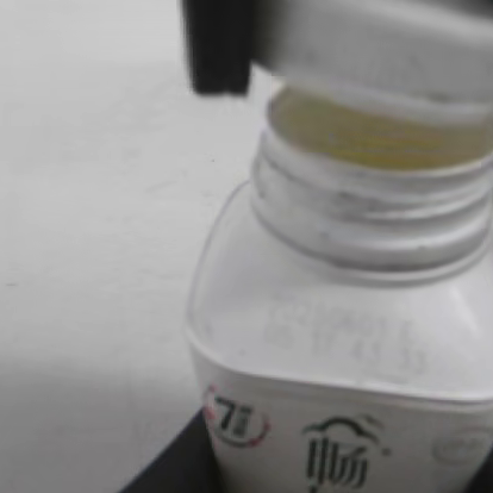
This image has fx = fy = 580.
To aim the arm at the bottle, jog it 0.1 in right and 1.5 in up.
